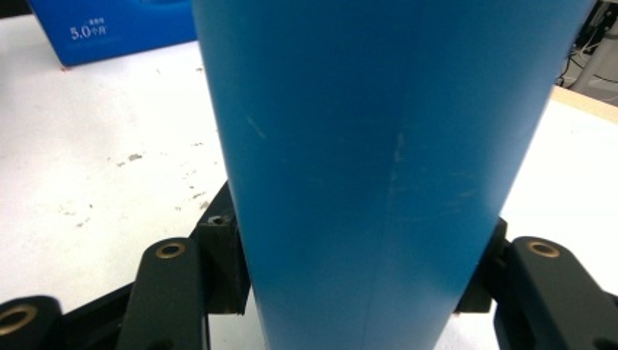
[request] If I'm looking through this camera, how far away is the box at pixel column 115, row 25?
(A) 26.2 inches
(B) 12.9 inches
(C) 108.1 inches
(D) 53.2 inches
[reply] (B) 12.9 inches
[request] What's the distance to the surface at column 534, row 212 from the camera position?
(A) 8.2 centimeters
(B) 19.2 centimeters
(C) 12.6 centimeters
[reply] (B) 19.2 centimeters
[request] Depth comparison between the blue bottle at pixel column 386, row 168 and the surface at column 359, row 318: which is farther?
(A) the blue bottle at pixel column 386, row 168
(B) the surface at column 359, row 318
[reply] (B) the surface at column 359, row 318
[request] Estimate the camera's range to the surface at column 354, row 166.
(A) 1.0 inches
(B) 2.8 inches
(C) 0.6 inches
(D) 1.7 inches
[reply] (D) 1.7 inches
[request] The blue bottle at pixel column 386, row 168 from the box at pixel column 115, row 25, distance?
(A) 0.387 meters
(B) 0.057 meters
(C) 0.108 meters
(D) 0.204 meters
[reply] (A) 0.387 meters
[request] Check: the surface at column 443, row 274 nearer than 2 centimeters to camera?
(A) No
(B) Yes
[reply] (A) No
